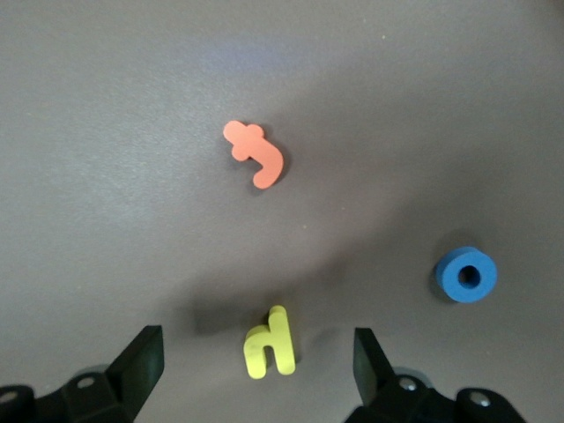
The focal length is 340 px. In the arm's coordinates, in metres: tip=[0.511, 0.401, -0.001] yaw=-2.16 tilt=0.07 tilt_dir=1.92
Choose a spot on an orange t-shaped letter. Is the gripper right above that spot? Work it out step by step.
Orange t-shaped letter: pixel (248, 140)
Going straight down, the gripper lands at: (261, 337)
Offset right in the image ≈ -0.003 m
Offset up in the image ≈ 0.092 m
Image right, in the arm's axes = (cos(yaw), sin(yaw)) = (cos(-2.16), sin(-2.16)) = (-0.556, -0.831)
Image up, in the arm's axes = (-sin(yaw), cos(yaw)) = (0.831, -0.556)
Move = offset right · image right + offset up · image up = -0.003 · (-0.556, -0.831) + 0.092 · (0.831, -0.556) = (0.078, -0.049) m
Target = tip + move = (0.511, 0.401) + (0.078, -0.049) = (0.589, 0.352) m
Distance to move = √(0.078² + (-0.049)²) = 0.092 m
Lined up (within 0.02 m)? 0.092 ≥ 0.02, so no
